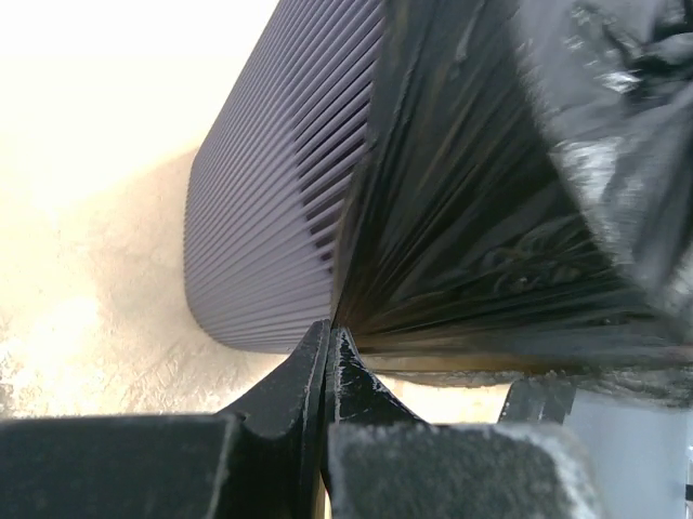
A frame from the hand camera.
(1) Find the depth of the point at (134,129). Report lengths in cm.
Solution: ~33.1 cm.
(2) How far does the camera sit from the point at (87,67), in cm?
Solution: ~32.0 cm.
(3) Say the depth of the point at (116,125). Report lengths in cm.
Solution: ~32.3 cm.
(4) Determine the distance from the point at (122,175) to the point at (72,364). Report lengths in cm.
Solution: ~14.1 cm.
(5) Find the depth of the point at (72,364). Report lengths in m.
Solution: ~0.270 m.
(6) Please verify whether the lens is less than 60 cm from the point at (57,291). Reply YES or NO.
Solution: YES.
